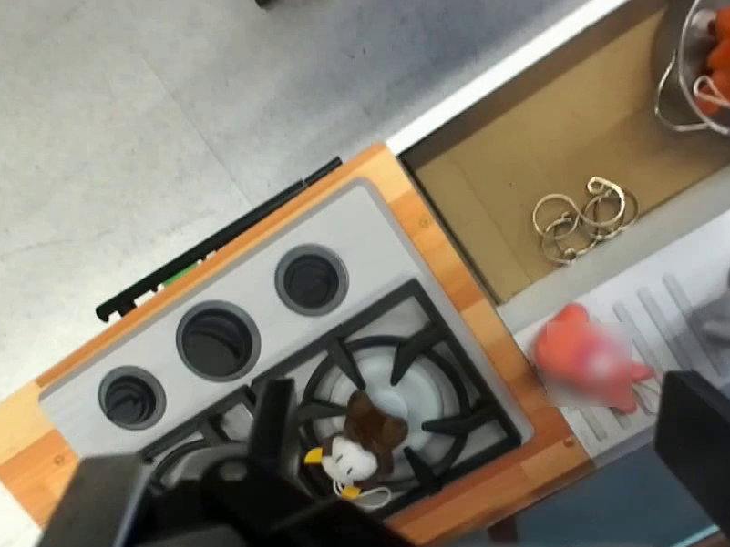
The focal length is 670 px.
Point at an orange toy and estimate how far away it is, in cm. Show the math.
Pixel: (583, 358)
Edges: (546, 325), (636, 405)
Apparent size = sqrt((636 - 546)^2 + (405 - 325)^2) = 120 px
Physical size ≈ 8.2 cm
Depth = focal length * physical size / apparent size = 670 * 8.2 / 120 = 45.8 cm
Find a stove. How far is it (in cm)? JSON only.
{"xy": [323, 310], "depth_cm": 44.4}
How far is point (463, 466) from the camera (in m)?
0.462
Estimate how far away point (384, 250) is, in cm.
43.8
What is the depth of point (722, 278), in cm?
43.4
